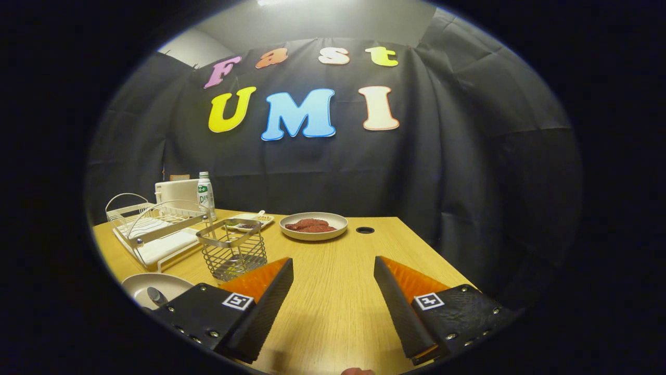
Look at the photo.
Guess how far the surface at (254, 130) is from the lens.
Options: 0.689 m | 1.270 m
0.689 m
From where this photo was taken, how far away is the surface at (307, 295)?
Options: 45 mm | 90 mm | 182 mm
182 mm
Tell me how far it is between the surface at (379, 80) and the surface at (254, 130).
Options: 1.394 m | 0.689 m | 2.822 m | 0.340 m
0.689 m
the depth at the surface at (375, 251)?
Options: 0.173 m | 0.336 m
0.336 m
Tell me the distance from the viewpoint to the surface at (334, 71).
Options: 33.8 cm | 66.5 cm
66.5 cm
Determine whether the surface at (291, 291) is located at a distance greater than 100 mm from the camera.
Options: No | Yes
Yes
